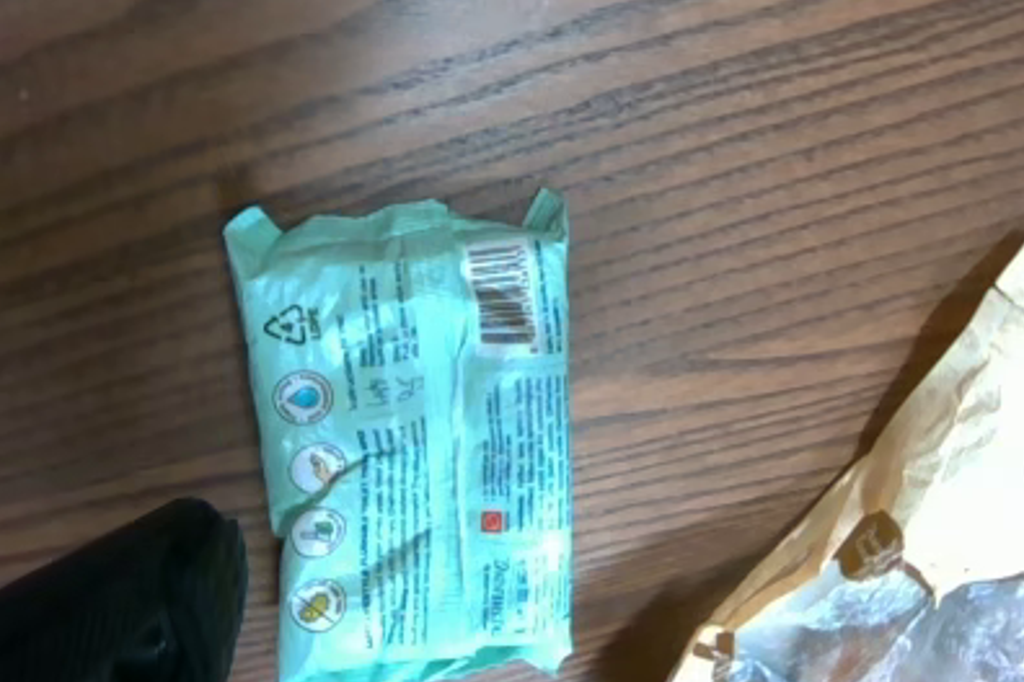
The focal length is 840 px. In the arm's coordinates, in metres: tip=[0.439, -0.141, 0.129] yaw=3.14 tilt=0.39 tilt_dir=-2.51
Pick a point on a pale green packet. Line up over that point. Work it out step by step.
Pale green packet: pixel (404, 300)
Spot straight below the gripper: (480, 292)
Gap right in the picture ≈ -0.017 m
Gap up in the picture ≈ -0.001 m
Picture right, in the arm's axes = (cos(yaw), sin(yaw)) = (cos(3.14), sin(3.14)) = (-1.000, 0.002)
Picture up, in the arm's axes = (-sin(yaw), cos(yaw)) = (-0.002, -1.000)
Move = gap right * picture right + gap up * picture up = -0.017 * (-1.000, 0.002) + (-0.001) * (-0.002, -1.000) = (0.017, 0.001) m
Goal = tip + move = (0.439, -0.141) + (0.017, 0.001) = (0.456, -0.140) m
Distance to move = sqrt(0.017^2 + 0.001^2) = 0.017 m
Lined up before moving (within 0.02 m)? 0.017 < 0.02, so yes
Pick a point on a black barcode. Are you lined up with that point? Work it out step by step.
Black barcode: pixel (502, 285)
Spot straight below the gripper: (480, 292)
Gap right in the picture ≈ 0.005 m
Gap up in the picture ≈ 0.001 m
Picture right, in the arm's axes = (cos(yaw), sin(yaw)) = (cos(3.14), sin(3.14)) = (-1.000, 0.002)
Picture up, in the arm's axes = (-sin(yaw), cos(yaw)) = (-0.002, -1.000)
Move = gap right * picture right + gap up * picture up = 0.005 * (-1.000, 0.002) + 0.001 * (-0.002, -1.000) = (-0.005, -0.001) m
Goal = tip + move = (0.439, -0.141) + (-0.005, -0.001) = (0.434, -0.142) m
Distance to move = sqrt((-0.005)^2 + (-0.001)^2) = 0.005 m
Lined up (within 0.02 m)? 0.005 < 0.02, so yes
